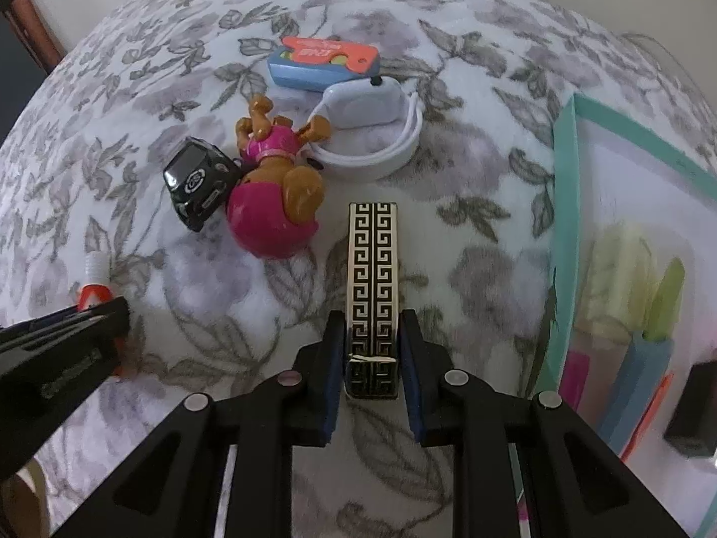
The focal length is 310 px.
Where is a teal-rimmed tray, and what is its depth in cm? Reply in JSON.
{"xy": [564, 207], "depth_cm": 12.3}
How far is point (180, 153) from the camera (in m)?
0.115
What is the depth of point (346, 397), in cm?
11.5
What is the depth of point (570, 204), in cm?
11.6
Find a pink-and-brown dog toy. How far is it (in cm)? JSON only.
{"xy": [278, 202], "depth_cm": 10.9}
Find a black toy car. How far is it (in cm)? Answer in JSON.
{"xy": [198, 182], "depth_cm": 10.7}
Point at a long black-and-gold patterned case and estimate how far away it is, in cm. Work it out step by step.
Location: (372, 287)
Edges: (346, 300), (399, 301)
Apparent size = √((399 - 346)² + (301 - 300)²) = 53 px
True size ≈ 2.0 cm
Depth = focal length · true size / apparent size = 310 · 2.0 / 53 = 11.7 cm
